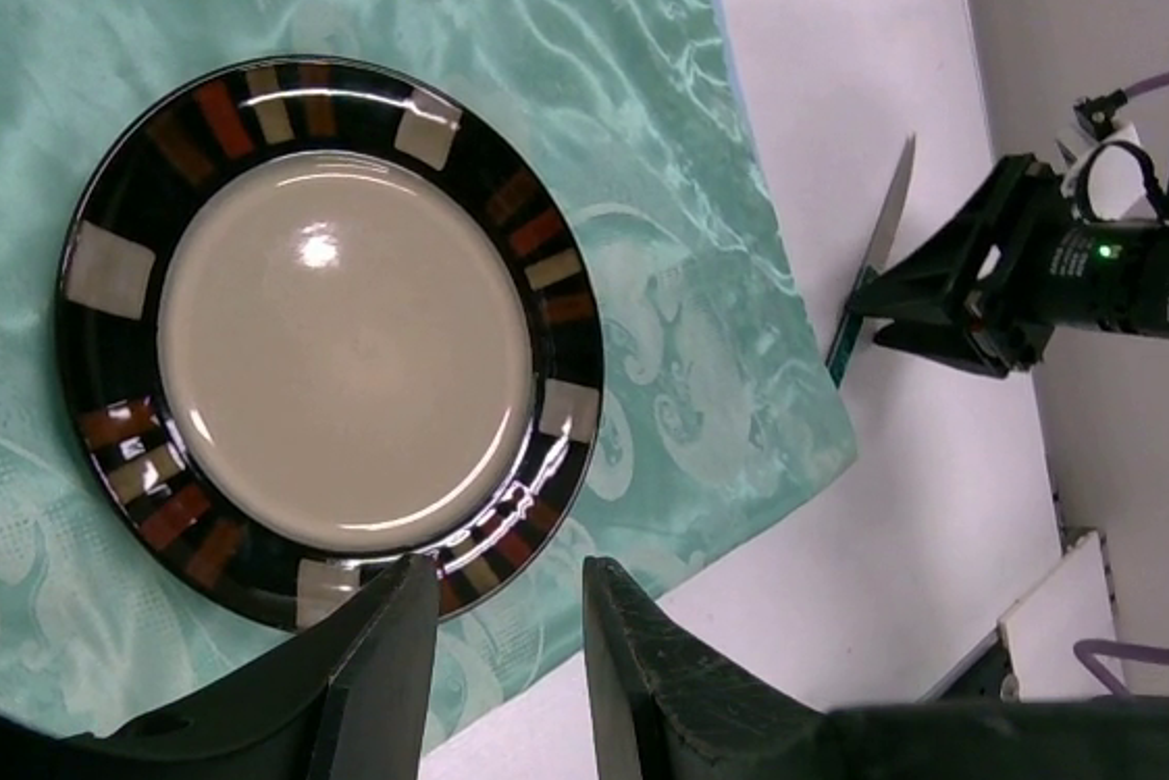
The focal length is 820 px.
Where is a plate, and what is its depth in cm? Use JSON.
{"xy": [329, 340], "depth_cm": 32.2}
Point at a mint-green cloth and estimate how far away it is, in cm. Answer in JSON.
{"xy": [15, 600], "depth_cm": 26.3}
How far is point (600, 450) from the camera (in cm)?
40.8
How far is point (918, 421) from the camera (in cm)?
58.0
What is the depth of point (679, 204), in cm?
43.8
